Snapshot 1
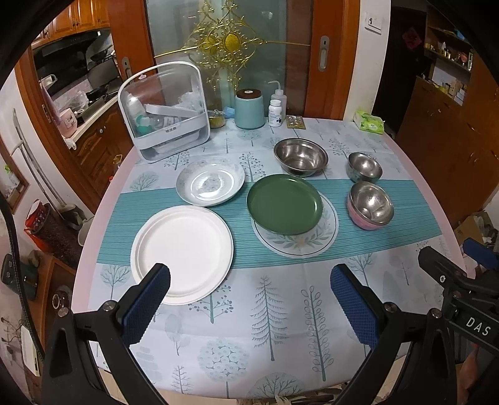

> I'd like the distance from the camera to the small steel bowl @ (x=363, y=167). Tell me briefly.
Maybe 47.5 centimeters.
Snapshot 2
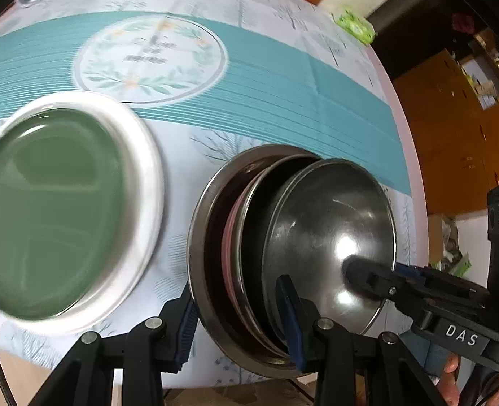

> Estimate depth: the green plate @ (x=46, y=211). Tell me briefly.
13.1 centimeters, roughly.
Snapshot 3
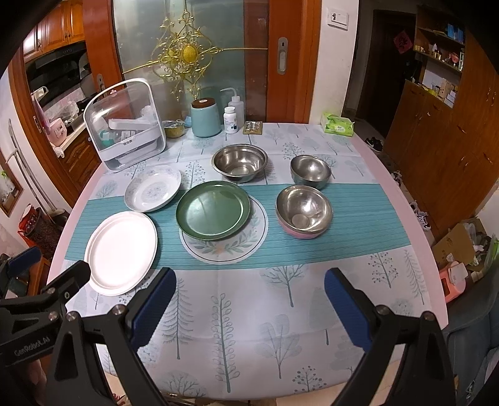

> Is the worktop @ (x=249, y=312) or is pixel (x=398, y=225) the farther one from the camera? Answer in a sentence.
The farther one is pixel (x=398, y=225).
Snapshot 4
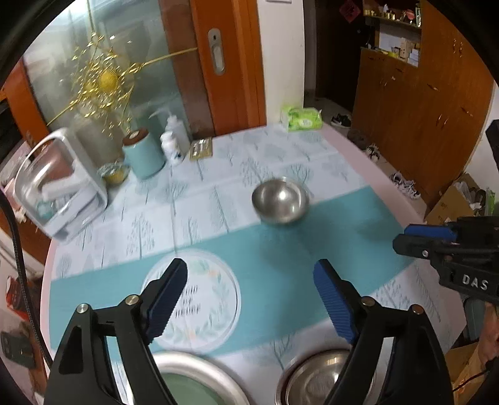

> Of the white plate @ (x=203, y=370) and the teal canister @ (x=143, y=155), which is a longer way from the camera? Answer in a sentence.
It would be the teal canister.
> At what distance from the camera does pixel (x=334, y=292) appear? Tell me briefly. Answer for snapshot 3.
About 9.9 centimeters from the camera.
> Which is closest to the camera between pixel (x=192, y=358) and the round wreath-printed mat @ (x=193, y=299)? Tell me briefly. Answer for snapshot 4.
Going with pixel (x=192, y=358).
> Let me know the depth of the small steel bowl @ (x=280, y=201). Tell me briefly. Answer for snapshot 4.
Around 38.7 centimeters.
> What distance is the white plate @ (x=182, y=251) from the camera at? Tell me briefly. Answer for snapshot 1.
Looks like 37.9 centimeters.
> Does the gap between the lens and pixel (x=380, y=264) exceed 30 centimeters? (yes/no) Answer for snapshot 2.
no
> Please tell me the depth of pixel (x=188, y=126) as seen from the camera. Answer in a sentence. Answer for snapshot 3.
The depth is 71.7 centimeters.
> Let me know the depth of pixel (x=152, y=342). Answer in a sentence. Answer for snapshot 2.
The depth is 6.0 centimeters.
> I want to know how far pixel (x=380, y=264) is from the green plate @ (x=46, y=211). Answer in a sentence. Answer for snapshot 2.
They're about 26.5 centimeters apart.
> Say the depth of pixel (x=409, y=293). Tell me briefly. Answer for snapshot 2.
9.1 centimeters from the camera.
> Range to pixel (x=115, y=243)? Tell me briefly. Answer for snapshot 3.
Depth: 38.6 centimeters.
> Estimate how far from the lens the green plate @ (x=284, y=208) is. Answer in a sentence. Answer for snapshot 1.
It's 43.4 centimeters away.
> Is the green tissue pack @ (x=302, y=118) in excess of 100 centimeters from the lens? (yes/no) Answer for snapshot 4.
no
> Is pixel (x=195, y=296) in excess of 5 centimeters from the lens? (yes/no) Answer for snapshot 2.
yes
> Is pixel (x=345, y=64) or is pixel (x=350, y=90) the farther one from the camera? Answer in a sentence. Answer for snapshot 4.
Pixel (x=350, y=90) is the farther one.
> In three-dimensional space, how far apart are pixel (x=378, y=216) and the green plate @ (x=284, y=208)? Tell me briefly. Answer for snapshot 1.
Estimated: 22.8 centimeters.
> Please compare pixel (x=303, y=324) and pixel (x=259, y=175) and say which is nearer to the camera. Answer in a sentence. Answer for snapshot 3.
That would be pixel (x=303, y=324).
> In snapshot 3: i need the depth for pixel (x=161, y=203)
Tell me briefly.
About 42.6 centimeters from the camera.
